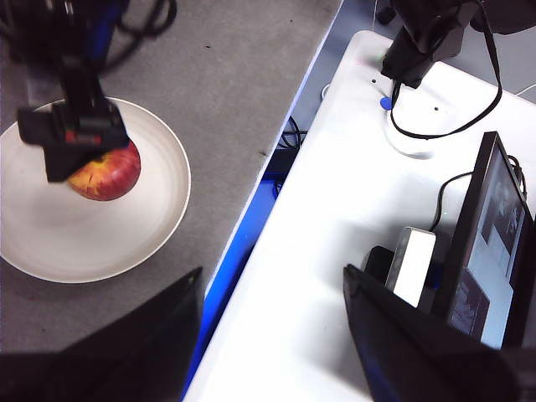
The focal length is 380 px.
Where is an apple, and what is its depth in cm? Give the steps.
Location: (109, 176)
Edges: (78, 192), (140, 161)
Size in pixels = √((140 − 78)² + (192 − 161)²) = 69 px
Real size ≈ 6.5 cm
Distance = focal length × real size / size in pixels = 380 × 6.5 / 69 = 35.8 cm
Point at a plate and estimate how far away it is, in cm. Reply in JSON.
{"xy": [62, 236], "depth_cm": 37.8}
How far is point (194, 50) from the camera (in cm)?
48.4
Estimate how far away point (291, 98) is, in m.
0.486
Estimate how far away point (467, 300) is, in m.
0.307
